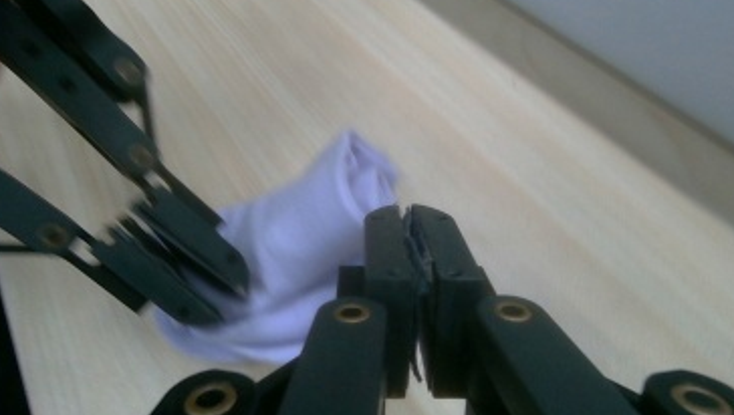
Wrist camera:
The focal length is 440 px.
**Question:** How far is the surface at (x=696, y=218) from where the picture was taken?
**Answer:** ~16.1 centimetres

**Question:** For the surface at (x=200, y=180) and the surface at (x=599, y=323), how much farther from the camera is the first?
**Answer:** ~4.4 centimetres

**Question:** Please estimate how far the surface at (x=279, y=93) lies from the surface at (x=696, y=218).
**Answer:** ~18.1 centimetres

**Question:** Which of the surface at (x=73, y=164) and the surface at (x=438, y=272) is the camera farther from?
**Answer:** The surface at (x=73, y=164)

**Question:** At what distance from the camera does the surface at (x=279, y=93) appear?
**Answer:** ~21.1 centimetres

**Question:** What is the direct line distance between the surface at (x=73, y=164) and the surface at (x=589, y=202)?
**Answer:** ~22.4 centimetres

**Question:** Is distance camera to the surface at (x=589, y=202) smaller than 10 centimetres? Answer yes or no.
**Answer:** No

